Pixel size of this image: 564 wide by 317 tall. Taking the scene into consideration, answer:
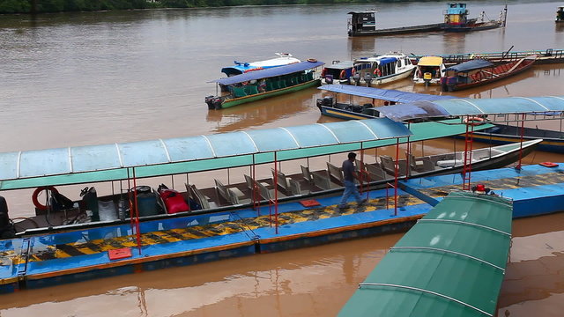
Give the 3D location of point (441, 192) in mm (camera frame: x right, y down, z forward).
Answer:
(3507, 744, 12117)

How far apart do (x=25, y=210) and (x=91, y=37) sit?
41801 mm

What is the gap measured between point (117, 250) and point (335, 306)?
155 inches

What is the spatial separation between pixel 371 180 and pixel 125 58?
31.6 metres

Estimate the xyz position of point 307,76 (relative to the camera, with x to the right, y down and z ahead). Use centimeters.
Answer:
(140, -443, 2969)

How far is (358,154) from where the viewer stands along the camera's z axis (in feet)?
56.3

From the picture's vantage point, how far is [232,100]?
2486cm

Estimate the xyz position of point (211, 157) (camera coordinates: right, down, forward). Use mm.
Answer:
(-1279, -24, 9961)

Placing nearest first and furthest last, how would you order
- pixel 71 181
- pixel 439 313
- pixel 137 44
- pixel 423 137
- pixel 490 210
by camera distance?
1. pixel 439 313
2. pixel 490 210
3. pixel 71 181
4. pixel 423 137
5. pixel 137 44

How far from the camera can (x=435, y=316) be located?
18.8 ft

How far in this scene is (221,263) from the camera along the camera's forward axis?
10.1m

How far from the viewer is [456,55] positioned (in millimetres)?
37406

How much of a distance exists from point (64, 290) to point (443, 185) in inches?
324

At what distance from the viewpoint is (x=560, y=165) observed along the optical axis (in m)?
13.8

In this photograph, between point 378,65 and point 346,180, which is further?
point 378,65

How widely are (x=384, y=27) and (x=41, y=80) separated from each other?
4338cm

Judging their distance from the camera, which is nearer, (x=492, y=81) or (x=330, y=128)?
(x=330, y=128)

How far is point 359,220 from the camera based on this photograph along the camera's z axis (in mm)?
10984

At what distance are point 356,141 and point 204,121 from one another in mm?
12831

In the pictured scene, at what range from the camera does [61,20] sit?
6512 cm

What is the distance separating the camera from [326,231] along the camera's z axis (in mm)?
10609

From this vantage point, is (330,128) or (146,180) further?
(146,180)

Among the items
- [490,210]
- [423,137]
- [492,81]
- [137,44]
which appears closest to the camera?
[490,210]
